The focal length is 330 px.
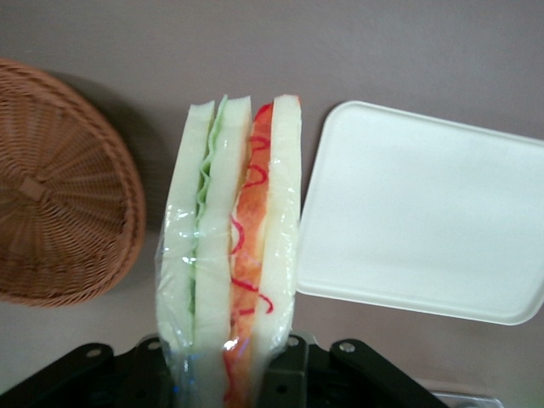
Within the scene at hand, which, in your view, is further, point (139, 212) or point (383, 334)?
point (383, 334)

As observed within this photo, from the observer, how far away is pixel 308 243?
0.44 m

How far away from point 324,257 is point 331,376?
352 millimetres

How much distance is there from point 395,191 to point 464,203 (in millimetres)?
95

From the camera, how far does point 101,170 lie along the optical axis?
389 millimetres

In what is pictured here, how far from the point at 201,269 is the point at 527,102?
1.441 feet

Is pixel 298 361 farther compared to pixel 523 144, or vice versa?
pixel 523 144

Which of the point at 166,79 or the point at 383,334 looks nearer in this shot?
the point at 166,79

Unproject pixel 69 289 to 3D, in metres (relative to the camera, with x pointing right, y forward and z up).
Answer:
(-0.260, 0.416, -0.103)

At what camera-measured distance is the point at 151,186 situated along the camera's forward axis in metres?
0.41

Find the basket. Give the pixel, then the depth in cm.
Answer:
(59, 221), 41.0 cm

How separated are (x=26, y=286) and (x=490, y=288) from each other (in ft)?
2.09

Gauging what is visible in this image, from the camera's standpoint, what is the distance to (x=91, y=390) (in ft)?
0.33

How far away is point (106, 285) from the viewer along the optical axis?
15.74 inches

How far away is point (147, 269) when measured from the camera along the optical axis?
45.9cm

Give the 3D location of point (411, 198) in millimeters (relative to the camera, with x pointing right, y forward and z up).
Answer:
(177, 423, 13)

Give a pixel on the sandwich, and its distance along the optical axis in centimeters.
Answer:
(231, 255), 12.2 centimeters

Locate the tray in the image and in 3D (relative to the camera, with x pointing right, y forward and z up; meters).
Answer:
[426,212], at (0.199, 0.431, -0.006)

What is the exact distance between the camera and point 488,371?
1.779 feet

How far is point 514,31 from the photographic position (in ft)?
1.16
